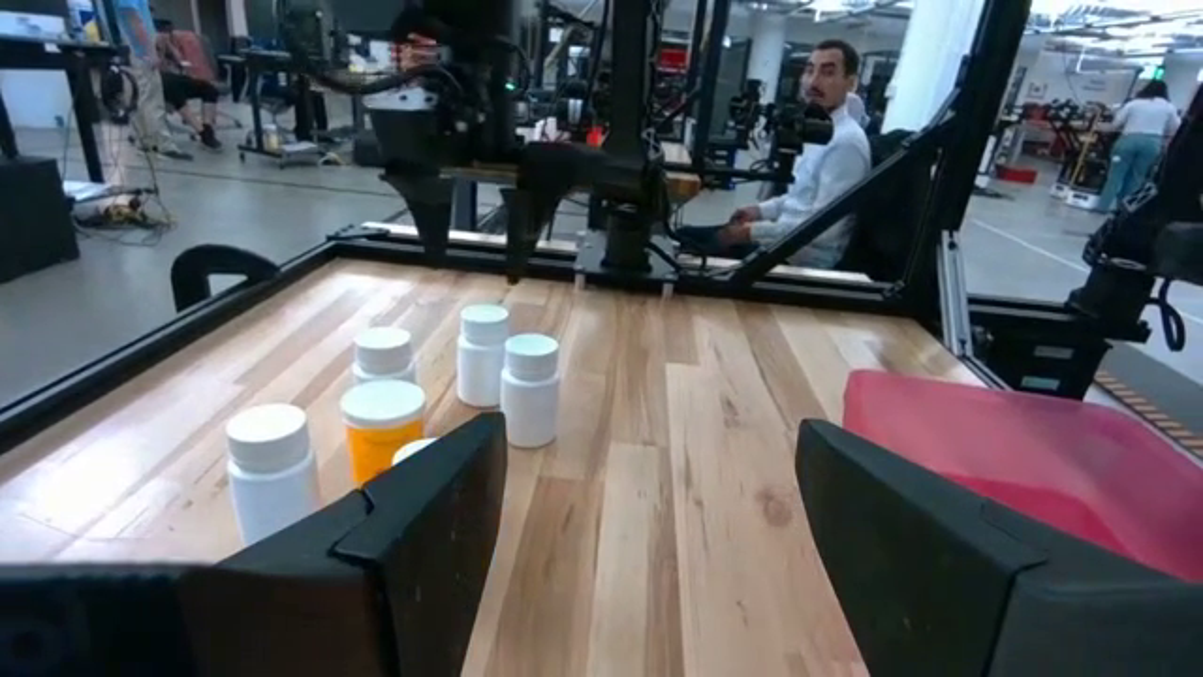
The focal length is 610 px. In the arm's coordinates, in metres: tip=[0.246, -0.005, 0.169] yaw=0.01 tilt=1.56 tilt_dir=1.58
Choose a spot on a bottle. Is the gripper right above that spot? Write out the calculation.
Bottle: at (273, 461)
Where the gripper would land: below the image
Gap right in the image ≈ -0.162 m
Gap up in the image ≈ 0.157 m
Image right, in the arm's axes = (cos(yaw), sin(yaw)) = (cos(0.01), sin(0.01)) = (1.000, 0.010)
Image up, in the arm's axes = (-sin(yaw), cos(yaw)) = (-0.010, 1.000)
Move = gap right × image right + gap up × image up = -0.162 × (1.000, 0.010) + 0.157 × (-0.010, 1.000) = (-0.164, 0.155) m
Target = tip + move = (0.246, -0.005) + (-0.164, 0.155) = (0.082, 0.150) m
Distance to move = √((-0.164)² + 0.155²) = 0.226 m
Lined up (within 0.02 m)? 0.226 ≥ 0.02, so no
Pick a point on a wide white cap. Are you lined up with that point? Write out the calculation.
Wide white cap: at (382, 403)
Where the gripper would land: below the image
Gap right in the image ≈ -0.126 m
Gap up in the image ≈ 0.205 m
Image right, in the arm's axes = (cos(yaw), sin(yaw)) = (cos(0.01), sin(0.01)) = (1.000, 0.010)
Image up, in the arm's axes = (-sin(yaw), cos(yaw)) = (-0.010, 1.000)
Move = gap right × image right + gap up × image up = -0.126 × (1.000, 0.010) + 0.205 × (-0.010, 1.000) = (-0.128, 0.204) m
Target = tip + move = (0.246, -0.005) + (-0.128, 0.204) = (0.118, 0.199) m
Distance to move = √((-0.128)² + 0.204²) = 0.241 m
Lined up (within 0.02 m)? 0.241 ≥ 0.02, so no
